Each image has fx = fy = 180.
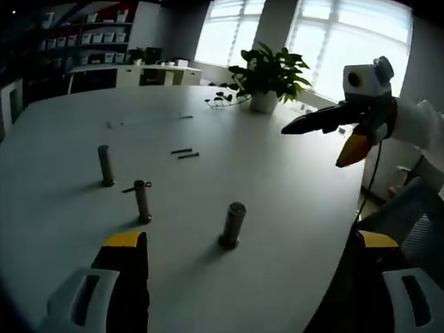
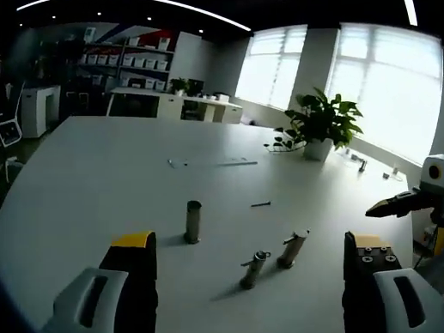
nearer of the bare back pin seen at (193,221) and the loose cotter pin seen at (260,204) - The bare back pin
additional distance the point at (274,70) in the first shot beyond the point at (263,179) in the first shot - 395 mm
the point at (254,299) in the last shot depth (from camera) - 176 mm
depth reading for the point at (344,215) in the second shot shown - 382 mm
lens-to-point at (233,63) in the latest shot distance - 4266 mm
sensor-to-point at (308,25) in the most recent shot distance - 2250 mm
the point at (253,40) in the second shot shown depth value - 3664 mm
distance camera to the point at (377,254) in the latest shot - 61 mm
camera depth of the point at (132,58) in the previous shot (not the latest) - 2605 mm
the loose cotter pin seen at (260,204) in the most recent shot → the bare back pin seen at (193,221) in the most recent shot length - 188 mm
